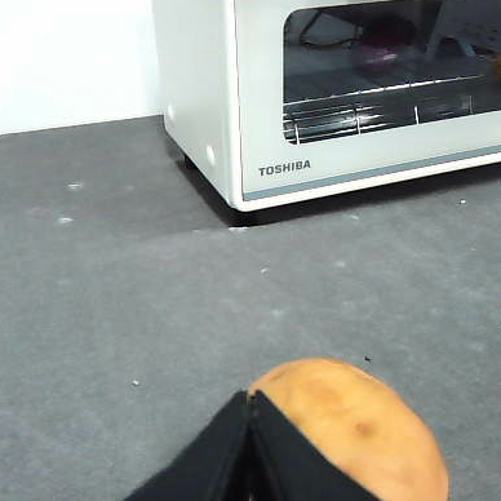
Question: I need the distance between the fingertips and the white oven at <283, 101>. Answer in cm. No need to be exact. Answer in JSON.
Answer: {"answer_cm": 33}

